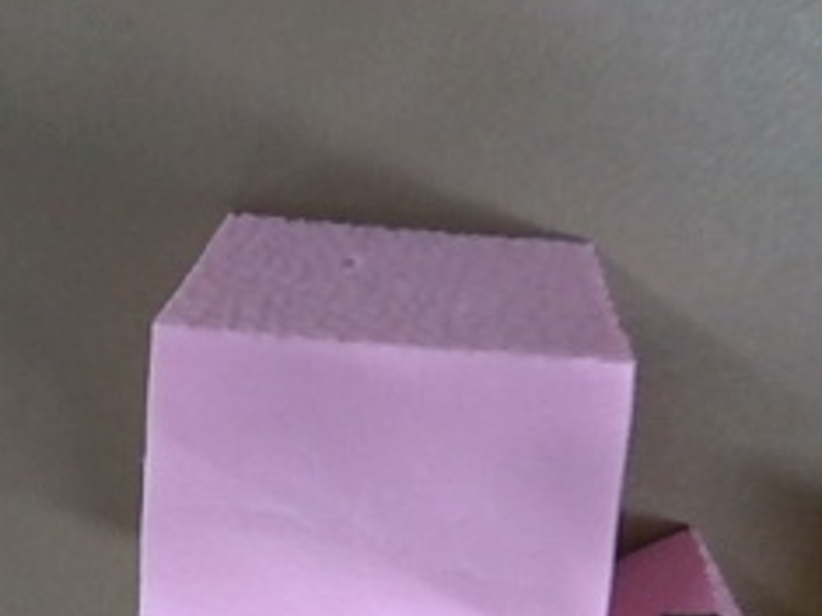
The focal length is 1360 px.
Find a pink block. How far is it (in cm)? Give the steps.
Location: (383, 407)
Endpoints: (146, 484), (612, 531)
Size in pixels = sqrt((612 - 146)^2 + (531 - 484)^2) = 468 px
Real size ≈ 5.8 cm
Distance = focal length * real size / size in pixels = 1360 * 5.8 / 468 = 16.9 cm
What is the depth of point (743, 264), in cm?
21.8
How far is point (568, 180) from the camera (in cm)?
21.7
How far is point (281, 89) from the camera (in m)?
0.218
